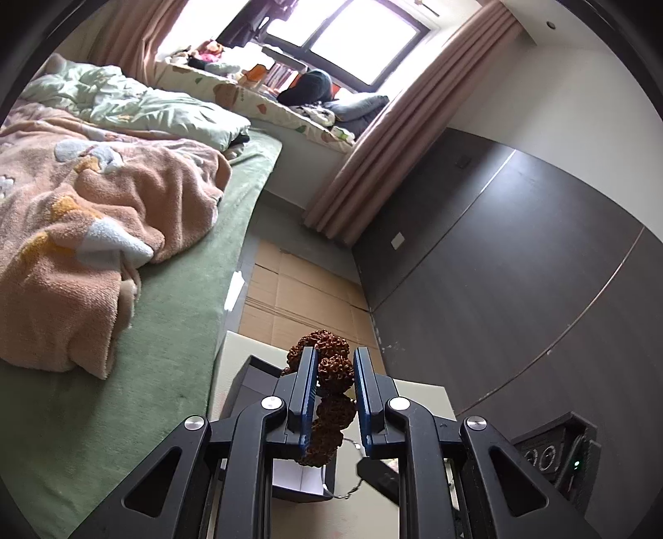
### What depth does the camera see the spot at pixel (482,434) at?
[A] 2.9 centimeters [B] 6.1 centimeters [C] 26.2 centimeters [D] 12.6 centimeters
[B] 6.1 centimeters

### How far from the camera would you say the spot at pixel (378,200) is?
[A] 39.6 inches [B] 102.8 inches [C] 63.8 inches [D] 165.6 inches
[C] 63.8 inches

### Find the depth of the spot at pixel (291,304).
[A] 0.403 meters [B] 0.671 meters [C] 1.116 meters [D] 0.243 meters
[C] 1.116 meters

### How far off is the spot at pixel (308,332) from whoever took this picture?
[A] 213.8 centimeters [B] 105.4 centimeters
[B] 105.4 centimeters

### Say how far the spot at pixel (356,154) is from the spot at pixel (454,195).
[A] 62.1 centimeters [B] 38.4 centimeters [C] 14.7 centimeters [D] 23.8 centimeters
[A] 62.1 centimeters

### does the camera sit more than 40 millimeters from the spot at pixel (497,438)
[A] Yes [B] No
[A] Yes

